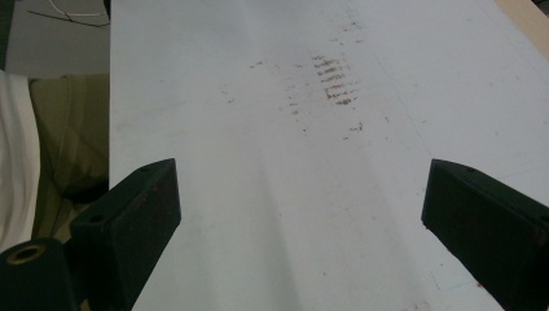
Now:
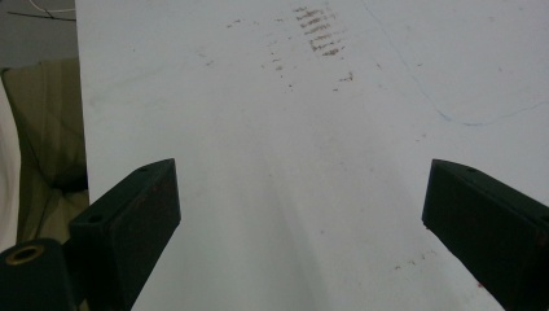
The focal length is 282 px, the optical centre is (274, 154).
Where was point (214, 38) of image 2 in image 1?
[237, 77]
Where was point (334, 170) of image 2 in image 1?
[340, 215]
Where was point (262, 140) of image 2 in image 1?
[275, 180]
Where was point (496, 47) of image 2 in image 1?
[494, 111]
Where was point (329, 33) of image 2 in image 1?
[343, 83]
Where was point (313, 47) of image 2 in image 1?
[328, 95]
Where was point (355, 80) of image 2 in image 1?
[364, 131]
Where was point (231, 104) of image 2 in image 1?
[248, 142]
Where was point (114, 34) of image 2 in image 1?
[144, 64]
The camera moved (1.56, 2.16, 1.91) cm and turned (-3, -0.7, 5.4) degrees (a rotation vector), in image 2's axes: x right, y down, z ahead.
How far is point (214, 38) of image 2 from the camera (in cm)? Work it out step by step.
Same point in image 1: (237, 77)
Lens distortion: small
With the camera's turn undone = (237, 77) rotated by (3, 0.7, -5.4) degrees = (232, 65)
Shift in y = 65 - 38 = 27 px
Pixels from centre = 65 - 154 = -89 px
Depth = (focal length · move down - pixels from centre · move ahead) / shift = (282 · 2.16 - (-89) · 1.91) / 27 = (609.12 - (-169.99)) / 27 = 779.11 / 27 = 28.9 cm
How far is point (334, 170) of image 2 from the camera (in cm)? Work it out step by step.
Same point in image 1: (340, 215)
Lens distortion: small
With the camera's turn undone = (340, 215) rotated by (3, 0.7, -5.4) degrees = (348, 193)
Shift in y = 193 - 170 = 23 px
Pixels from centre = 193 - 154 = 39 px
Depth = (focal length · move down - pixels from centre · move ahead) / shift = (282 · 2.16 - 39 · 1.91) / 23 = (609.12 - 74.49) / 23 = 534.63 / 23 = 23.2 cm
